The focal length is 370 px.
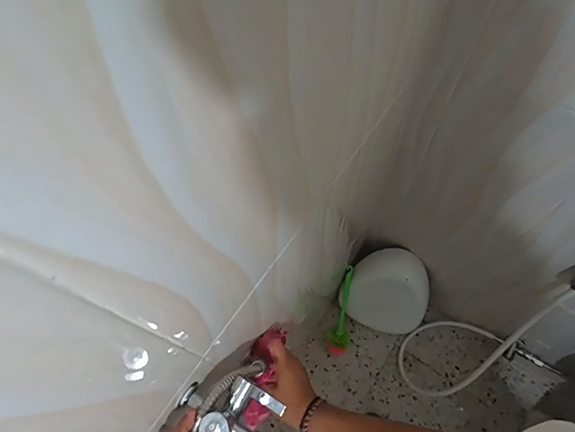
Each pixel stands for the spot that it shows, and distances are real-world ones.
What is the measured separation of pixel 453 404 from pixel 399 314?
33.2 centimetres

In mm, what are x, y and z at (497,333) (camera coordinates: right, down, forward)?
(648, 363, 1155)

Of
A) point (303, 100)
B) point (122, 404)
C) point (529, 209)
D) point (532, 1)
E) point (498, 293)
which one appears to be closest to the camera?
point (122, 404)

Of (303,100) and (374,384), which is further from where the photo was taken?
(374,384)

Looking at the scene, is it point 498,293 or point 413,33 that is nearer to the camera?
point 413,33

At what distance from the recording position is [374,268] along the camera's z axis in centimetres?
114.9

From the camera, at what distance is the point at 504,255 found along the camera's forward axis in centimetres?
91.1

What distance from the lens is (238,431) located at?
40.4 cm

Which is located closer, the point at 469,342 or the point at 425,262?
the point at 425,262

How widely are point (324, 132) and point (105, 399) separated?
726 millimetres

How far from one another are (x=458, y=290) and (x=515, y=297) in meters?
0.180

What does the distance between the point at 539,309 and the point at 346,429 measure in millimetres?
758

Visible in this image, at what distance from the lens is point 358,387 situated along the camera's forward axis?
1.258 meters

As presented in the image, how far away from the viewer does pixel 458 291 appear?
1.164m

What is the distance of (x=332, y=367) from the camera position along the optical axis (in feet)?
4.224

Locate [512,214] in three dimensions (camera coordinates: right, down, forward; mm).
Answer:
(468, -4, 779)

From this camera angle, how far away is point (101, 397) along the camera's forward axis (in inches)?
10.30

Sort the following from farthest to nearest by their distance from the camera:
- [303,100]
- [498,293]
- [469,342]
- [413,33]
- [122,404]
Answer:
[469,342] > [498,293] > [303,100] > [413,33] > [122,404]

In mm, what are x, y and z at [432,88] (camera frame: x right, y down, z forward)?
(265, -233, 685)

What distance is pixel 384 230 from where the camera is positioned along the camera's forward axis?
113.9 centimetres

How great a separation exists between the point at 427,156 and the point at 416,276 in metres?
0.422

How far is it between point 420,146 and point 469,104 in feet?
0.506

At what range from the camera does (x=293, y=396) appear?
52.8 centimetres
